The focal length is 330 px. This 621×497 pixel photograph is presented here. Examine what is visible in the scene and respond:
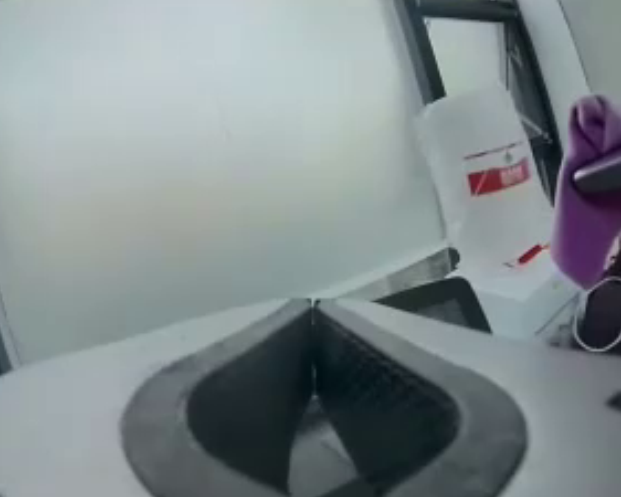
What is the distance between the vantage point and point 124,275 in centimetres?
97.5

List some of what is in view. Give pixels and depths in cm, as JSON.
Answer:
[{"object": "cloth", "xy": [588, 226], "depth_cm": 27.9}]

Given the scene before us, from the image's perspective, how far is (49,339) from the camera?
2.999ft

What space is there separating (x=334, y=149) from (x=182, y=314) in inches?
30.29

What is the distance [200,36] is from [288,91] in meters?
0.378

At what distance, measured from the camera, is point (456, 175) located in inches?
31.28

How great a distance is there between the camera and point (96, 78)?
0.845 metres

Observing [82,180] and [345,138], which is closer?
[82,180]

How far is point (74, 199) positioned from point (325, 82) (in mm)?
964

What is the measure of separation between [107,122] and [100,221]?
31.1 cm

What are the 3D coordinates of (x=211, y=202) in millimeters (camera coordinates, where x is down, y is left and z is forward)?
(-138, 318, 1042)

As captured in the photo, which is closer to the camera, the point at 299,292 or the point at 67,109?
the point at 67,109

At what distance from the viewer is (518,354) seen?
3.01 inches

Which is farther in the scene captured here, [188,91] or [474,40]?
[474,40]

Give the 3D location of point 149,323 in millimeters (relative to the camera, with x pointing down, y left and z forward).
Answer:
(254, 490, 1018)

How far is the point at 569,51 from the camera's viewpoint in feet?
4.356

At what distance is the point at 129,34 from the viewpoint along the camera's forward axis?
0.855 metres

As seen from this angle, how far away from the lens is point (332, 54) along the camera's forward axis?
3.723 feet
